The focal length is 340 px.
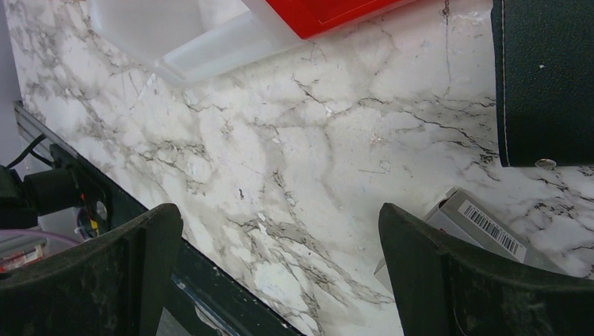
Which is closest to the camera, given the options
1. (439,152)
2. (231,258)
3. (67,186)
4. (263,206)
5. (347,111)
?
(439,152)

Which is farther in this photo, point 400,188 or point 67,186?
point 67,186

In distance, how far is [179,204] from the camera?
1.157ft

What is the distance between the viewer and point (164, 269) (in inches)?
5.09

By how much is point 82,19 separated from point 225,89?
253 millimetres

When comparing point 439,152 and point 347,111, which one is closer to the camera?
point 439,152

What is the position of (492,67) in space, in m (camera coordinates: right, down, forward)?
(0.086, -0.044, 0.152)

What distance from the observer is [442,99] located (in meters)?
0.168

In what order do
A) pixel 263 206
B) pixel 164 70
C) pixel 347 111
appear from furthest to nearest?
pixel 263 206
pixel 164 70
pixel 347 111

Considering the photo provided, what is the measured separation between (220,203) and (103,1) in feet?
0.572

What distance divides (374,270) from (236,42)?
0.531 ft

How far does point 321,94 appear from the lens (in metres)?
0.211

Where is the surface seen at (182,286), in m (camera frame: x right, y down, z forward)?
(-0.132, 0.137, 0.393)

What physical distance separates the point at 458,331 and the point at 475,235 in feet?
0.248

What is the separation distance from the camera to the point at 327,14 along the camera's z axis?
6.10 inches

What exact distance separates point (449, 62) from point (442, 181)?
0.059 m

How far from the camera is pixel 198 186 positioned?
1.055ft

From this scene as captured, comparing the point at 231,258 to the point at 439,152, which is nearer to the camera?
the point at 439,152

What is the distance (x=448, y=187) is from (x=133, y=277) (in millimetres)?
149

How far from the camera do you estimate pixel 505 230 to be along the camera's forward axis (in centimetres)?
15.8

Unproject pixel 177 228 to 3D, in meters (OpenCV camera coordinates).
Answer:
(-0.050, 0.026, 0.144)

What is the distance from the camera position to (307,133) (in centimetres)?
22.6

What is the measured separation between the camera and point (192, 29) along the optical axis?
250mm
